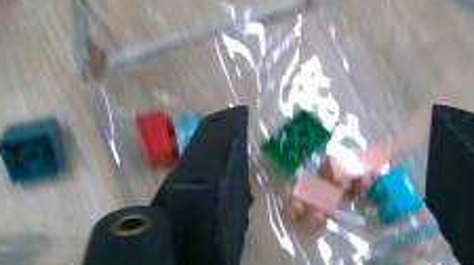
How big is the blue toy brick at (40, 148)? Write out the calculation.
Actual size ≈ 3.7 cm
Edge pixels: (2, 156), (62, 145)
Apparent size = √((62 - 2)² + (156 - 145)²) = 61 px
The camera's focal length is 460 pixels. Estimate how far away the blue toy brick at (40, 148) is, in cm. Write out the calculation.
Depth = focal length × actual size / apparent size = 460 × 3.7 / 61 = 27.9 cm
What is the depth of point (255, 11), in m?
0.399
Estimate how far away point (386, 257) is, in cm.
32.3
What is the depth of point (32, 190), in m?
0.306
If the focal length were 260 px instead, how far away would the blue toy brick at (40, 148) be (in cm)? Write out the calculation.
Depth = focal length × actual size / apparent size = 260 × 3.7 / 61 = 15.8 cm
